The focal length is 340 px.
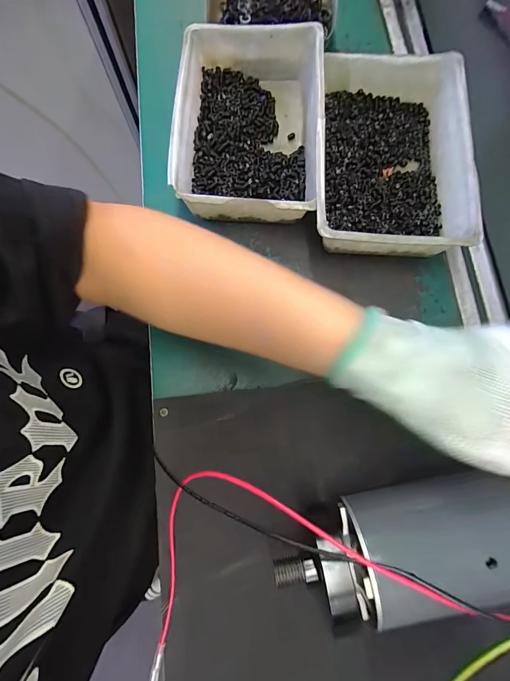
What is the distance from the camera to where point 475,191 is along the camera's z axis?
297 mm

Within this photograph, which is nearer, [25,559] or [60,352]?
[25,559]

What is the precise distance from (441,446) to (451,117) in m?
0.321

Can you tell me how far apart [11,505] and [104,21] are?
727mm

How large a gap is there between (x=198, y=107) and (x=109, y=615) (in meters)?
0.468

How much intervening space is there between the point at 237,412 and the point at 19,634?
19.1 cm

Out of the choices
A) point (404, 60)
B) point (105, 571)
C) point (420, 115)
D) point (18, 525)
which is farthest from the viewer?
point (420, 115)

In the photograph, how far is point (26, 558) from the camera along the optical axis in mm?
206

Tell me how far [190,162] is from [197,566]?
1.232ft

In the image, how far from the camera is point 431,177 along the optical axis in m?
0.348

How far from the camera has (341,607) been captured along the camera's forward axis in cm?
21.8

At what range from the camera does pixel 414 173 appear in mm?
349

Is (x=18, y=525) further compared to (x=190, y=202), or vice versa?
(x=190, y=202)

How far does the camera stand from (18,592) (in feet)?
0.632

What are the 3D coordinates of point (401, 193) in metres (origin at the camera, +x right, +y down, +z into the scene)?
(0.146, -0.147, 0.338)

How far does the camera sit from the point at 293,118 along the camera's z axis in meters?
0.371

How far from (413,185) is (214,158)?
0.205 metres

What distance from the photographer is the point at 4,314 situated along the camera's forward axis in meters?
0.196

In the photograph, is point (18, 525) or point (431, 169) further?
point (431, 169)

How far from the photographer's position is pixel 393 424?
29.9 cm

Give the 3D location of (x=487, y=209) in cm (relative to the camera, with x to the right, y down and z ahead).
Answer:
(41.1, -23.1, 60.0)

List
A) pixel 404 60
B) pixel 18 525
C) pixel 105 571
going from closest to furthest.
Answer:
1. pixel 18 525
2. pixel 105 571
3. pixel 404 60

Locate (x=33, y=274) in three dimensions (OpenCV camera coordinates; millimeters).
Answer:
(-144, -43, 219)
